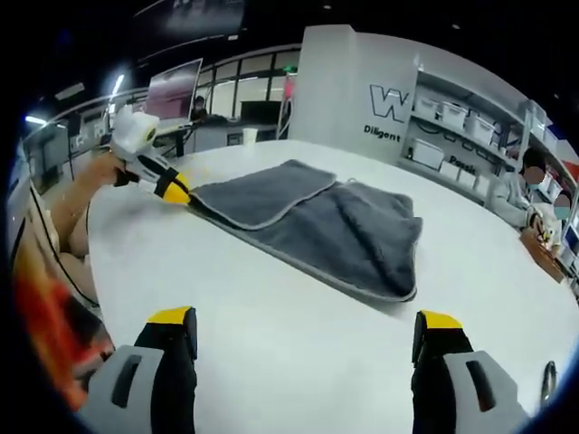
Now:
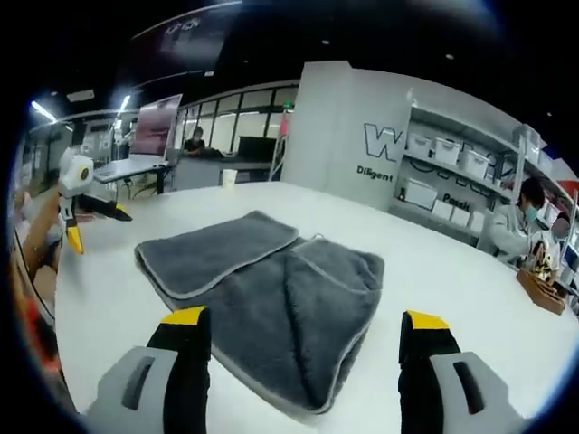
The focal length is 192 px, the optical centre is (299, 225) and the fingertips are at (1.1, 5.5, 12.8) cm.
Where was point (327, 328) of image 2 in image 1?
[389, 242]
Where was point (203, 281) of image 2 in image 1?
[270, 213]
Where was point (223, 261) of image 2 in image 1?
[282, 197]
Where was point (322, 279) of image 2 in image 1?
[372, 208]
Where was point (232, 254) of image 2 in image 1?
[287, 192]
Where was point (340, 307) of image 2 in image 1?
[393, 228]
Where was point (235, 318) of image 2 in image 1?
[310, 238]
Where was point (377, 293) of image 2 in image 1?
[418, 218]
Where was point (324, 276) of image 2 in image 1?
[372, 206]
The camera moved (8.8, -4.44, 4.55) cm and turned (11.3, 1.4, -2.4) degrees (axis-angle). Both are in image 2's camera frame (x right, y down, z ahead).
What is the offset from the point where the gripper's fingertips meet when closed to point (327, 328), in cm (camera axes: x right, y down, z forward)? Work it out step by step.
Same point in image 1: (389, 242)
Lens distortion: too large to triangulate
Depth by eye: about 19.8 cm
Right of the camera: about 3.2 cm
Down from the camera: about 12.1 cm
From the fingertips = (right, down, depth) - fingertips = (3.2, 12.1, 19.8) - (1.1, 5.5, 12.8) = (2.1, 6.6, 7.0) cm
Between the fingers? no
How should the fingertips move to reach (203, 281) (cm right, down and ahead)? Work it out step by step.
Same point in image 1: (270, 213)
Lens distortion: too large to triangulate
Depth by eye: about 24.6 cm
Right of the camera: about -14.1 cm
Down from the camera: about 8.3 cm
From the fingertips = (right, down, depth) - fingertips = (-14.1, 8.3, 24.6) - (1.1, 5.5, 12.8) = (-15.2, 2.8, 11.8) cm
Between the fingers? no
